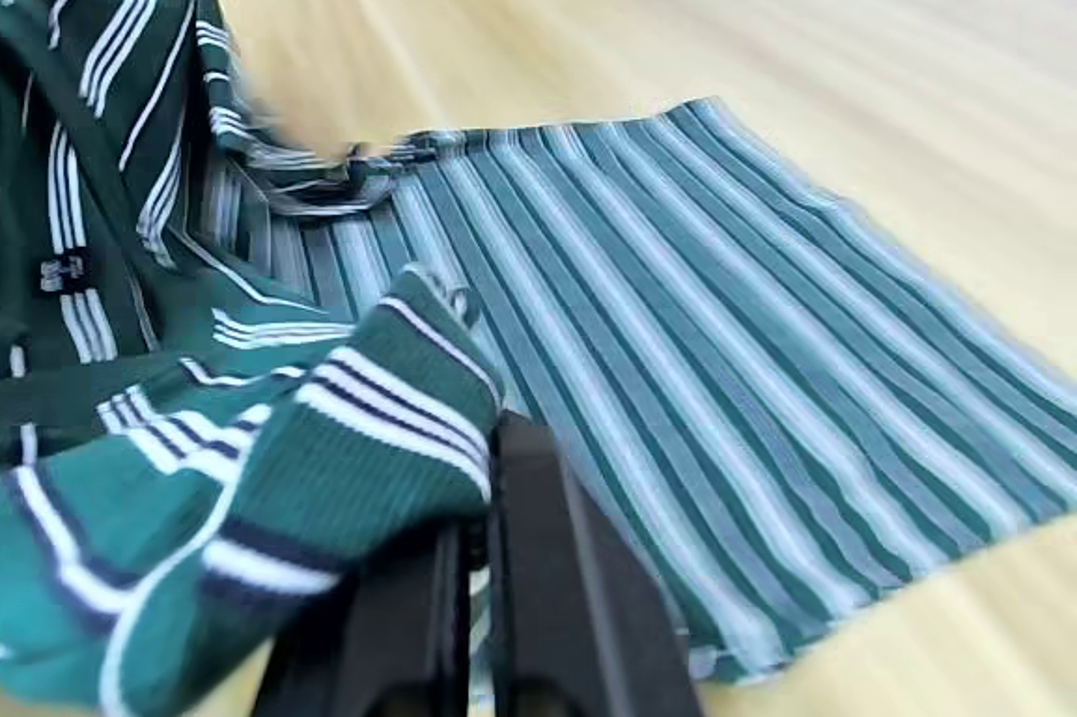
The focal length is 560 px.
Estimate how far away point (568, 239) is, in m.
0.279
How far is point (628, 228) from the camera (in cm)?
28.5
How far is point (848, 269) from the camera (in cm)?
26.1
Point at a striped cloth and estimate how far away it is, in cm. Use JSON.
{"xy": [801, 424], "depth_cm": 20.7}
